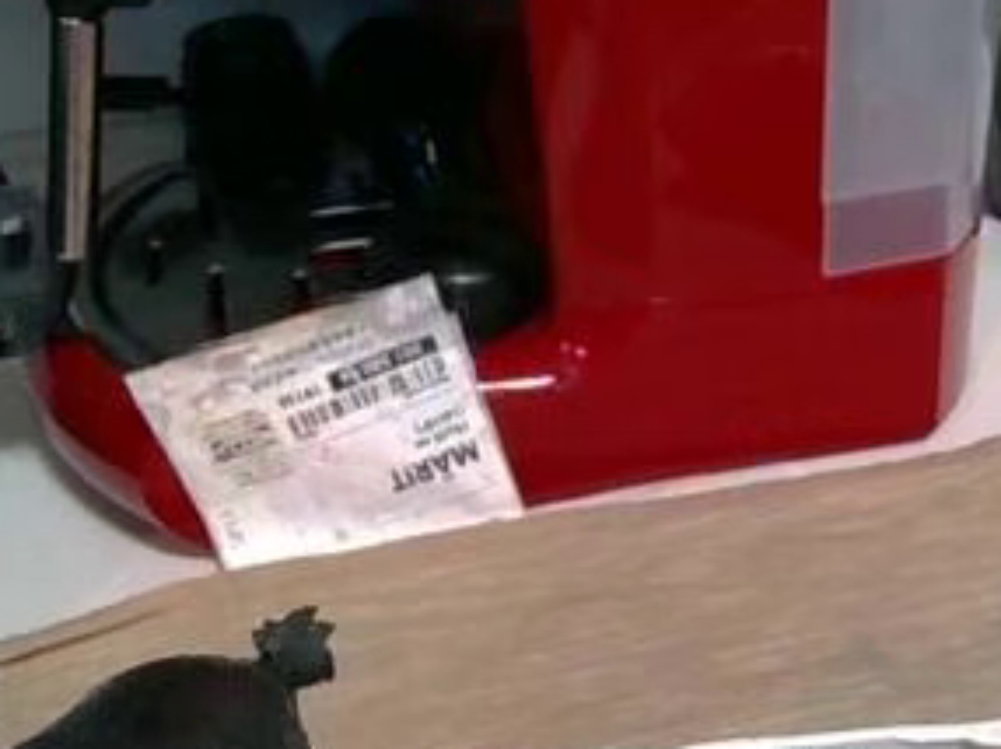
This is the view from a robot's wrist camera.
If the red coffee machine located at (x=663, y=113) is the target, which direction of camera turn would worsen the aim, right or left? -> left
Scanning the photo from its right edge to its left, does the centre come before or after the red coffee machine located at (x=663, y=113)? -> after
